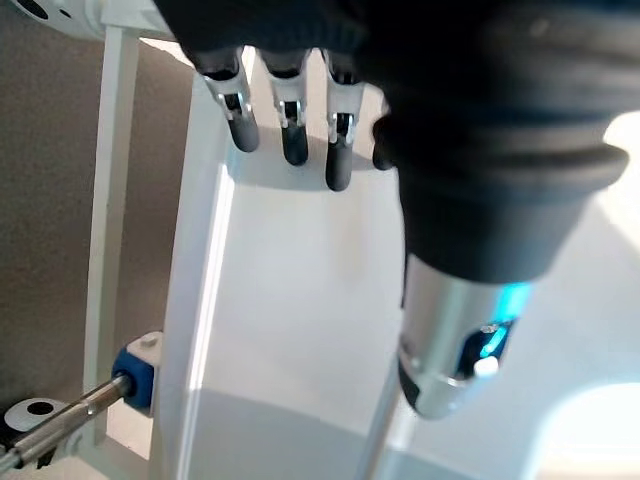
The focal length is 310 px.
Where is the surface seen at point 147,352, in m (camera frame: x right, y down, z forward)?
(-0.171, 0.092, 0.299)

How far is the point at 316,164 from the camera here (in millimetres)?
183

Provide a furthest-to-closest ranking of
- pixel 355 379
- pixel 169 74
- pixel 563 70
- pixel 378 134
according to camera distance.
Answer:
pixel 169 74
pixel 355 379
pixel 378 134
pixel 563 70

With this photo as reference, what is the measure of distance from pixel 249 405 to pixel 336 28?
0.225 m

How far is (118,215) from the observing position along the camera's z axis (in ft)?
1.284

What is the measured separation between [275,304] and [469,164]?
16.6 cm

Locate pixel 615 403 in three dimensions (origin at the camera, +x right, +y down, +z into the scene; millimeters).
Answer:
(143, 73, 153)

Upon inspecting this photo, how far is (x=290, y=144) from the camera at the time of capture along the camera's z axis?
17.1cm

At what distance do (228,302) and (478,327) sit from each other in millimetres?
176

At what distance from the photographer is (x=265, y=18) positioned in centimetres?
6.2

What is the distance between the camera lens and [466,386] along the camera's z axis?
0.080m

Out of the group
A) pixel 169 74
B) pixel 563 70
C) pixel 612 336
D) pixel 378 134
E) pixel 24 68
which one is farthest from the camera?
pixel 169 74

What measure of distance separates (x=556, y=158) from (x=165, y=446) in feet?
1.051

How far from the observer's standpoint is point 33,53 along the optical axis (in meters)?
0.380

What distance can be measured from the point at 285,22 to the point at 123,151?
0.406 m

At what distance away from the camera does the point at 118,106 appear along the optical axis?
1.194ft

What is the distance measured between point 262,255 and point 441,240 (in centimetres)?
15.1

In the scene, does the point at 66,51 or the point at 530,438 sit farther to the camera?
the point at 66,51

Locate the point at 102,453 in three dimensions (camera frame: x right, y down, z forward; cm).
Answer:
(-35.0, 30.9, 48.7)

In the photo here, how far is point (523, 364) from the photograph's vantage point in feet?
0.532

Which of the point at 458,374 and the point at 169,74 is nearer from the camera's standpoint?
the point at 458,374

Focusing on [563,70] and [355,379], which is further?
[355,379]

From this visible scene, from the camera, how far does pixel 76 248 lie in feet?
1.639
